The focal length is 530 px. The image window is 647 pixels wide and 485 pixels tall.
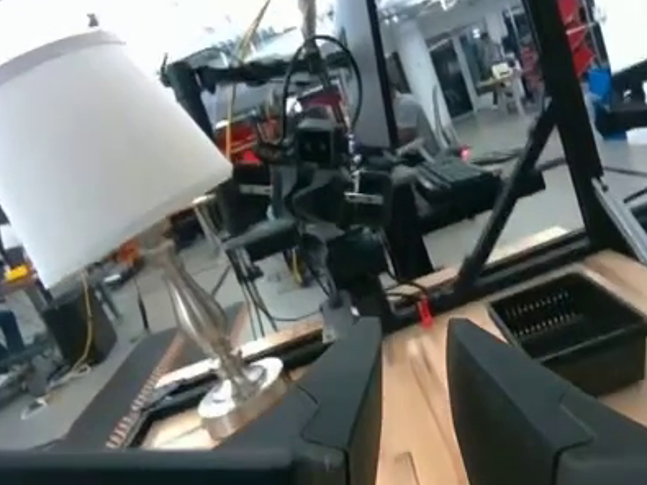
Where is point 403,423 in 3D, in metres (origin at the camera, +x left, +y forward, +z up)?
(-0.084, 0.542, -0.187)

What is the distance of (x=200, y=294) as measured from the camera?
26.43 inches

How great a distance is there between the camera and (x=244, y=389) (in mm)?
684

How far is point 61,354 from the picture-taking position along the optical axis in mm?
4019

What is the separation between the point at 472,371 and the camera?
0.270ft

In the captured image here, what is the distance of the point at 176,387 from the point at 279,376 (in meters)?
0.20

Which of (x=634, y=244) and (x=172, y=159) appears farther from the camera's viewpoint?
(x=634, y=244)

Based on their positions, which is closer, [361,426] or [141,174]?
[361,426]

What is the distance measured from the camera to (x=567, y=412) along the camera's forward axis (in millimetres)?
64

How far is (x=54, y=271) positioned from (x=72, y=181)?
0.09 meters

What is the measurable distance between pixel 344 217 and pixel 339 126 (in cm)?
10.1

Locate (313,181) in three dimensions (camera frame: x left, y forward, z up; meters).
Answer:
(0.009, 0.580, 0.066)

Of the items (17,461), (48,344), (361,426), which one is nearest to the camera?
(17,461)

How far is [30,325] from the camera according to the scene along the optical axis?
4214 mm

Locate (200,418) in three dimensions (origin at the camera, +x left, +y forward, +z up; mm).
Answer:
(157, 693, -227)

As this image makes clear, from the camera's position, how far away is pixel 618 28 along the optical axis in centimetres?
355.9

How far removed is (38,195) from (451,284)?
53.3cm

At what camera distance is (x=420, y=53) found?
4.37 m

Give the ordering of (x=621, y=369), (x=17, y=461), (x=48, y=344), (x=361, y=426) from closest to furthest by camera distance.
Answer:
(x=17, y=461)
(x=361, y=426)
(x=621, y=369)
(x=48, y=344)

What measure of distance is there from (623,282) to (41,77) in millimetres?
694

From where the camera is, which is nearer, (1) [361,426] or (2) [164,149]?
(1) [361,426]

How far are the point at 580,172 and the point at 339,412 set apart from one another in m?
0.77

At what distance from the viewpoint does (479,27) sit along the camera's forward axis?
4373 millimetres
